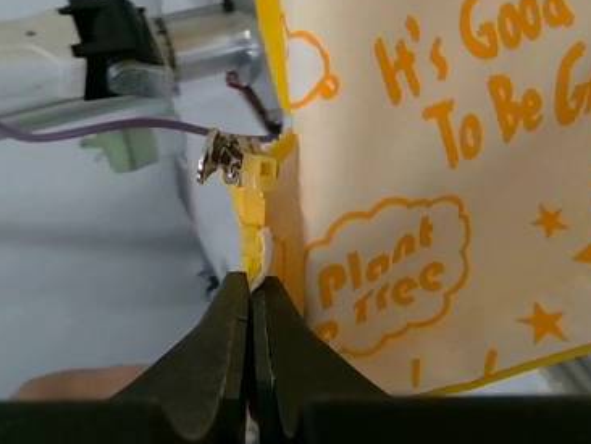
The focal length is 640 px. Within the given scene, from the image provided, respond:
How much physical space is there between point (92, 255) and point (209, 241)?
0.891 ft

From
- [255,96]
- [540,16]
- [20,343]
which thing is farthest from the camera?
[20,343]

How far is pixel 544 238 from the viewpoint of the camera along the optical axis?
16.2 centimetres

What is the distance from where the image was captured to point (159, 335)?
157.1cm

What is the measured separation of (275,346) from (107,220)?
1144mm

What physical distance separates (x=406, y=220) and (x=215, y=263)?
101.8 centimetres

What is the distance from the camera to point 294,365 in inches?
3.55

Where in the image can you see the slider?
(234, 162)

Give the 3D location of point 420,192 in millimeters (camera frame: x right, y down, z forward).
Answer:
(28, -7, 146)

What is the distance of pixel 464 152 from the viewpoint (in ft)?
0.489

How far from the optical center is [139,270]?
1.344m

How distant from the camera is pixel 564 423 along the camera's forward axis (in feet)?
0.113

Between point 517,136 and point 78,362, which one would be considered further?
point 78,362

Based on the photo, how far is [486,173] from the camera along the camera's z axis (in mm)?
153

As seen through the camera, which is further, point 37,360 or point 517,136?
point 37,360

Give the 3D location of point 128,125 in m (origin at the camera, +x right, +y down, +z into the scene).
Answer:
(-0.230, -0.133, 0.860)

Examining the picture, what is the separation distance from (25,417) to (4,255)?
4.014 feet

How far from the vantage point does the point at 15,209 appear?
1.067m
